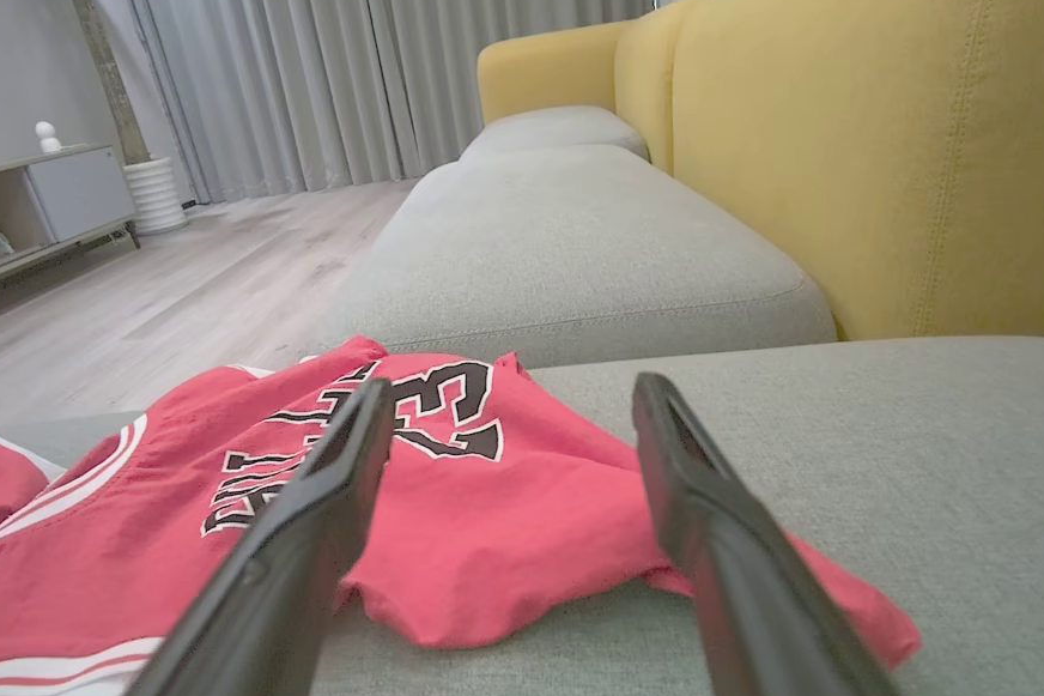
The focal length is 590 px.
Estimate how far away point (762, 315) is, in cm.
57.4
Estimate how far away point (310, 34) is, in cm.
334.8
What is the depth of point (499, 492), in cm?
25.4
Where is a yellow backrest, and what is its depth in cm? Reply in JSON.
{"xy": [976, 82], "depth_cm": 42.9}
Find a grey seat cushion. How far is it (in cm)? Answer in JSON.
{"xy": [550, 255], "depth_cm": 66.0}
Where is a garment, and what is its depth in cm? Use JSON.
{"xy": [513, 531], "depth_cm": 23.2}
